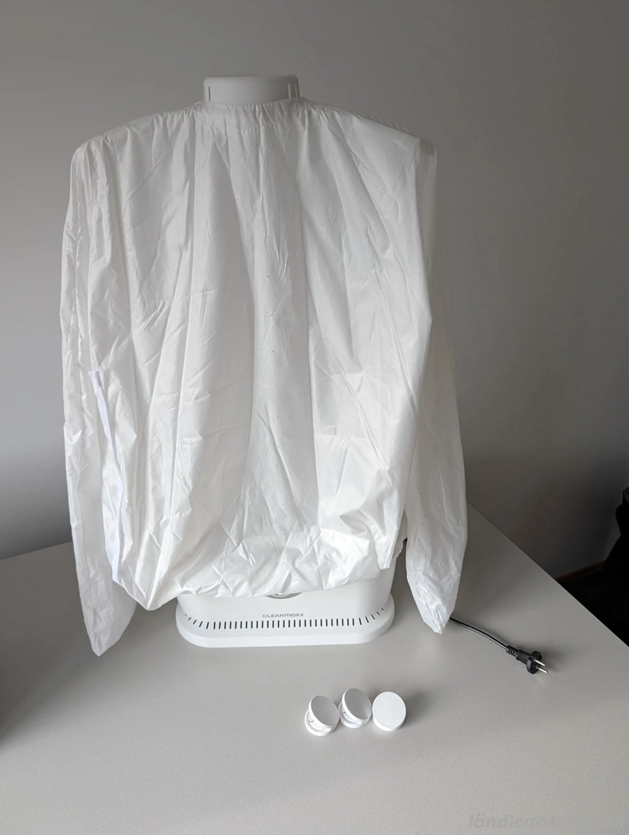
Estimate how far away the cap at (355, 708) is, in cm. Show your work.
Opposite edges: (355, 688), (355, 728)
Actual span ≈ 6.3 cm
Apparent span = 728 - 688 = 40 px
Focal length ≈ 580 px
Depth = focal length * actual span / apparent span = 580 * 6.3 / 40 = 91.3 cm
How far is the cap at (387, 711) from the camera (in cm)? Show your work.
Opposite edges: (389, 691), (389, 731)
Actual span ≈ 6.2 cm
Apparent span = 731 - 691 = 40 px
Depth = focal length * actual span / apparent span = 580 * 6.2 / 40 = 89.9 cm
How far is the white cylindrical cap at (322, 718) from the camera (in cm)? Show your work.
Opposite edges: (320, 695), (320, 736)
Actual span ≈ 6.2 cm
Apparent span = 736 - 695 = 41 px
Depth = focal length * actual span / apparent span = 580 * 6.2 / 41 = 87.7 cm
